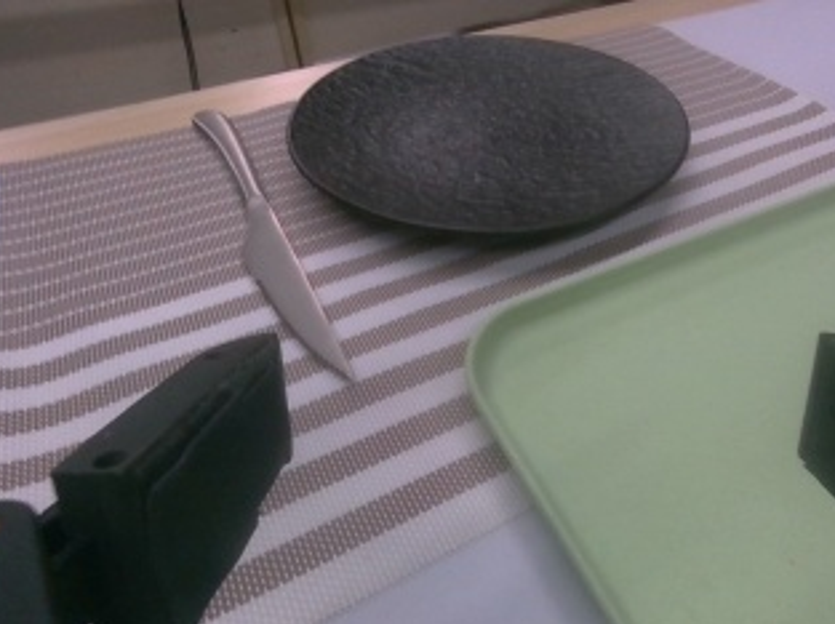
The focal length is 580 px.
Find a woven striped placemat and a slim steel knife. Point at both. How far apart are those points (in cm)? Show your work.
Woven striped placemat: at (94, 241), depth ~ 26.6 cm
Slim steel knife: at (273, 262), depth ~ 25.4 cm
Offset across the image ~ 8.8 cm
Depth offset = 26.6 - 25.4 = 1.2 cm
Total distance = sqrt(offset across the image**2 + depth offset**2) = sqrt(8.8**2 + 1.2**2) = 8.9 cm
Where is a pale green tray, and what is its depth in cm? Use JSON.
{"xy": [777, 332], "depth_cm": 22.8}
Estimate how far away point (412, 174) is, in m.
0.286
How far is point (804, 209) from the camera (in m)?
0.274
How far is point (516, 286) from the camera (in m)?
0.248
